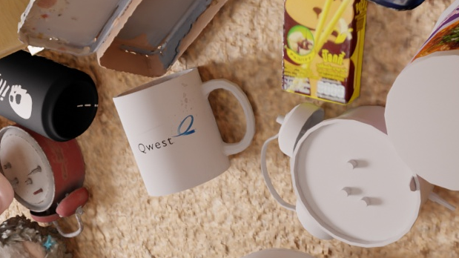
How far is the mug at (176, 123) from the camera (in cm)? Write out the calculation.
Endpoints: (131, 149), (251, 105)
True size ≈ 11.9 cm
Size in the image = sqrt((251 - 131)^2 + (149 - 105)^2) = 128 px
Focal length ≈ 680 px
Depth = focal length * true size / size in the image = 680 * 11.9 / 128 = 63.2 cm
